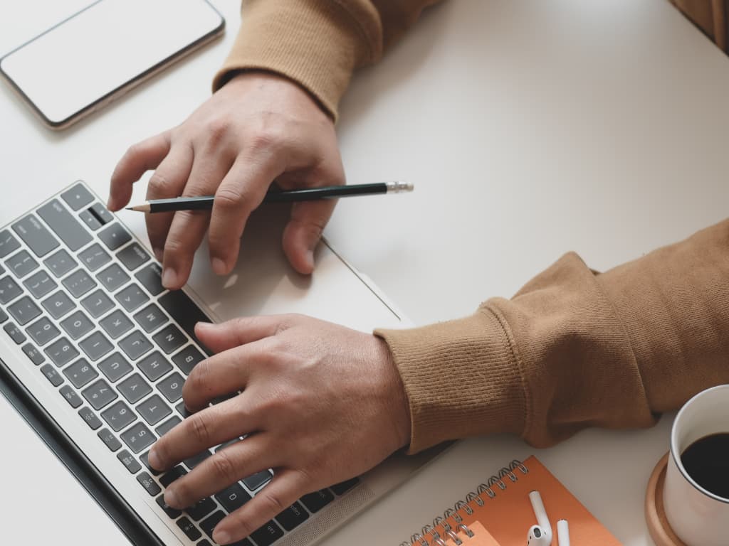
the spacebar camera depth: 85.8 centimetres
the spacebar located at (x=184, y=313) distance from the spot at (x=513, y=274): 21.9 centimetres
the spot at (x=99, y=214) camera range: 89.5 centimetres
camera depth of the ribbed knit cuff located at (x=459, y=379): 81.5 centimetres
the black keyboard key located at (x=64, y=225) camera distance: 88.5 centimetres
depth at the black pencil: 88.8 centimetres
the spot at (x=473, y=437) depth: 83.2 centimetres
